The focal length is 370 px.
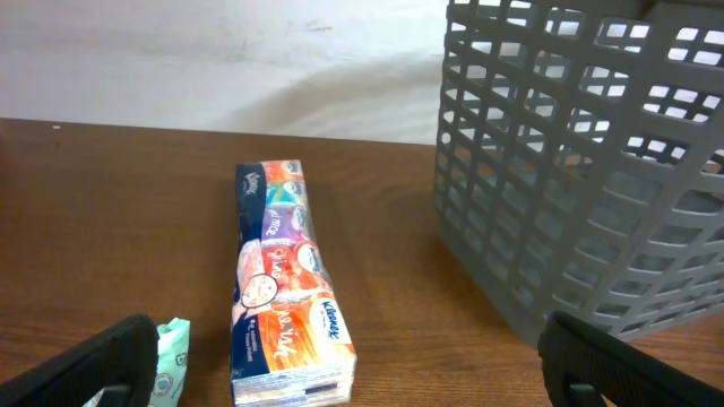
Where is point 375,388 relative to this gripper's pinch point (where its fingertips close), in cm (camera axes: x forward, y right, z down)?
(16.8, 1.0, 9.9)

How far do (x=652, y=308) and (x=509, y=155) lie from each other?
147 mm

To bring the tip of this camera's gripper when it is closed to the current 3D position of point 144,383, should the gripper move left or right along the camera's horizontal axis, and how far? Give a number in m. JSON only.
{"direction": "left", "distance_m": 0.049}

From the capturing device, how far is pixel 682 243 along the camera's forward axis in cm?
21.2

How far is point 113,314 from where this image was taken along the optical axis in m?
0.297

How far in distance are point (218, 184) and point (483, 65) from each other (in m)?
0.354

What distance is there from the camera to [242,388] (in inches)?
8.25

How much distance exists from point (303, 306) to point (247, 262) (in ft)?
0.205

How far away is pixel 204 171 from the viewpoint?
502mm

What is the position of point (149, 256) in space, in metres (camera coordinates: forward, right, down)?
(0.357, -0.208, 0.050)

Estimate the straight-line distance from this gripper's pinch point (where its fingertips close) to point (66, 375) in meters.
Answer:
0.060

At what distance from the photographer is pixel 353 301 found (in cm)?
33.0

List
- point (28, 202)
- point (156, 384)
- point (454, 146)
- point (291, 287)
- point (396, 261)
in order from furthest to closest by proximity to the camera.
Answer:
point (28, 202) > point (396, 261) > point (454, 146) > point (291, 287) > point (156, 384)

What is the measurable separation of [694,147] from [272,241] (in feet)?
0.863

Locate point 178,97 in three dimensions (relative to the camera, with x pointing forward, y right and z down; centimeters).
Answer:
(58.3, -29.5, -17.1)

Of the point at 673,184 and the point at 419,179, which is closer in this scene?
the point at 673,184

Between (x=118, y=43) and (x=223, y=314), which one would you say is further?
(x=118, y=43)

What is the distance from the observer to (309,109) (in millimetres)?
600

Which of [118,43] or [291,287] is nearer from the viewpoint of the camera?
[291,287]

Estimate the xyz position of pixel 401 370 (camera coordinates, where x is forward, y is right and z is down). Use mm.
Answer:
(277, 29, 125)

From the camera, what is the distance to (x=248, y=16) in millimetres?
522

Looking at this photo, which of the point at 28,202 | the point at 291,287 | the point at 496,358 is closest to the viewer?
the point at 291,287

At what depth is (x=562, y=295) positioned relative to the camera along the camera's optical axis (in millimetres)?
261

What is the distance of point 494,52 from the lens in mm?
254

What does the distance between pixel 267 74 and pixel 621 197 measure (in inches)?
20.11

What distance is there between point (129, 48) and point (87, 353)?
0.615 m

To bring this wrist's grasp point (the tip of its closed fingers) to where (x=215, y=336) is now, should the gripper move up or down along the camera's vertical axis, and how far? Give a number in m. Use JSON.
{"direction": "down", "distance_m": 0.070}
